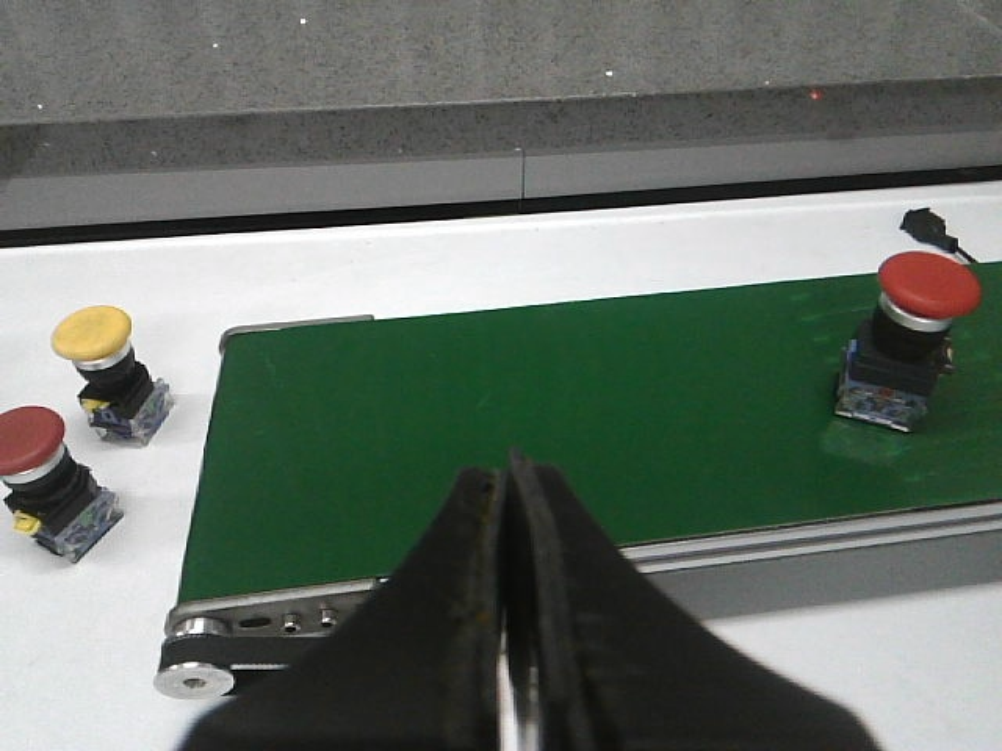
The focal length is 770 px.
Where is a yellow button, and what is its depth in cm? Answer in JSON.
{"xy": [96, 332], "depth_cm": 39.2}
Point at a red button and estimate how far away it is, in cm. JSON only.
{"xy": [930, 285], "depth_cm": 32.1}
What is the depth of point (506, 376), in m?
0.377
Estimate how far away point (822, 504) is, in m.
0.321
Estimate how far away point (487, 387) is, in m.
0.372
